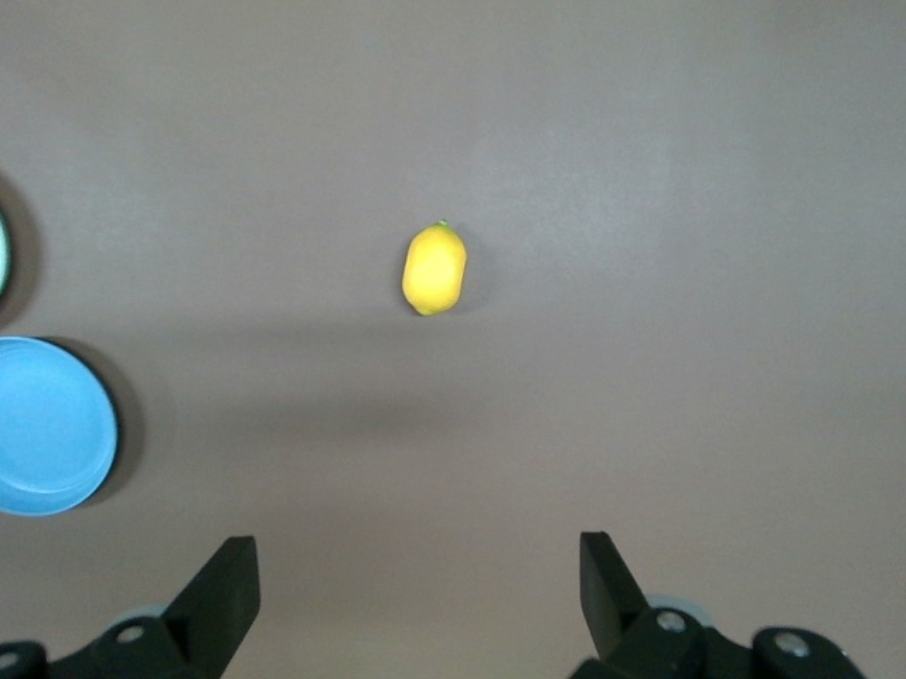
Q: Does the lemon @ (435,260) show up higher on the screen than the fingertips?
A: Yes.
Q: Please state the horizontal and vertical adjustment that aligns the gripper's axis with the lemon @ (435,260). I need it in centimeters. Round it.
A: 1 centimeter left, then 9 centimeters up.
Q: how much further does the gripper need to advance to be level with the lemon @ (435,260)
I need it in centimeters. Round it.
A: Approx. 36 centimeters.
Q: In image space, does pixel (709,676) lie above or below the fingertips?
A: In the 2D image, pixel (709,676) is below the fingertips.
